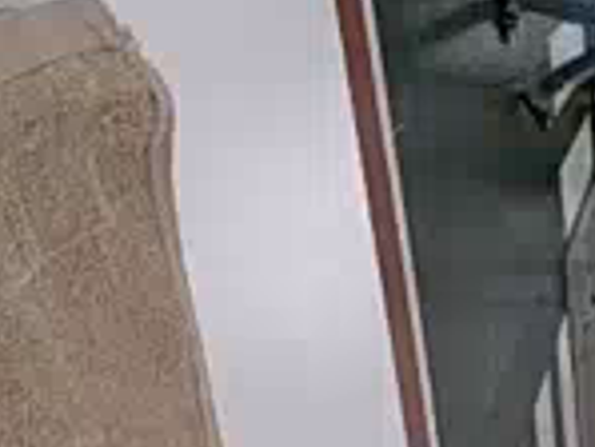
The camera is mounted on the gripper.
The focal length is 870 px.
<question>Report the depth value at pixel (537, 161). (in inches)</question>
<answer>179.8</answer>
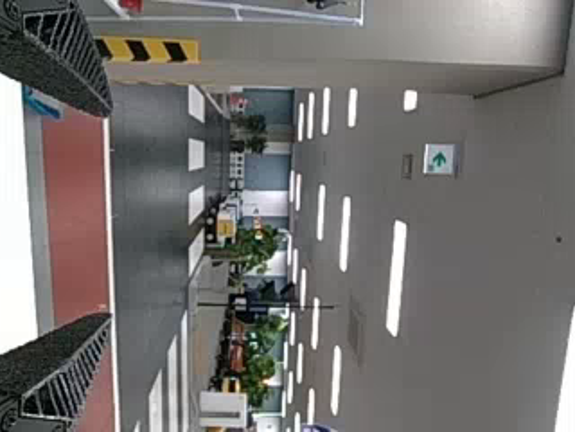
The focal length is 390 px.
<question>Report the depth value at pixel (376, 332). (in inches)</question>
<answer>198.3</answer>
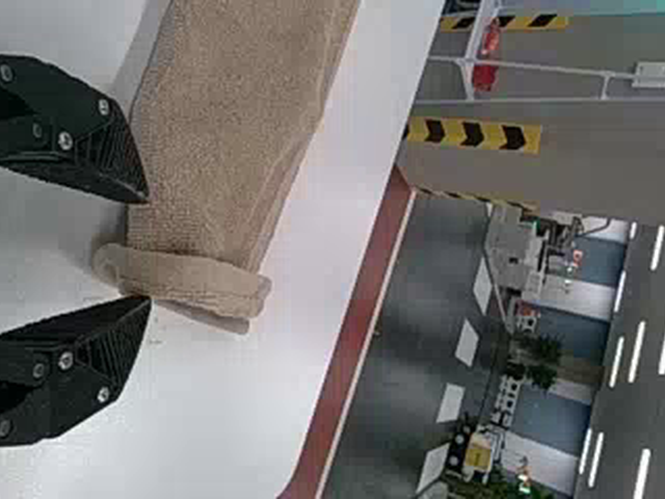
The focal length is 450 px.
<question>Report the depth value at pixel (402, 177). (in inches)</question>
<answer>119.1</answer>
